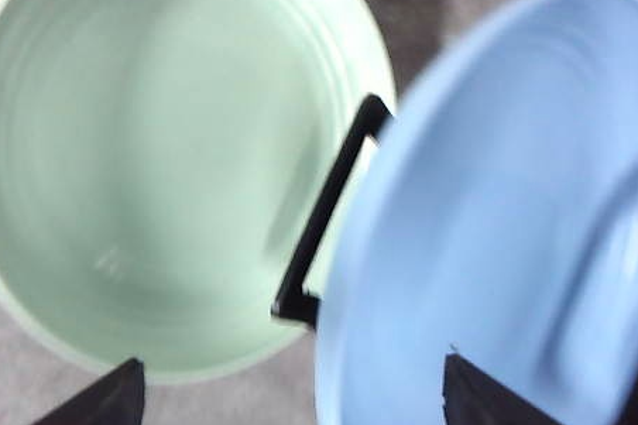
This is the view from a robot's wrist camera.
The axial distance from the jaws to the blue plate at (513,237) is 0.119 m.
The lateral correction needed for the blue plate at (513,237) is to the right.
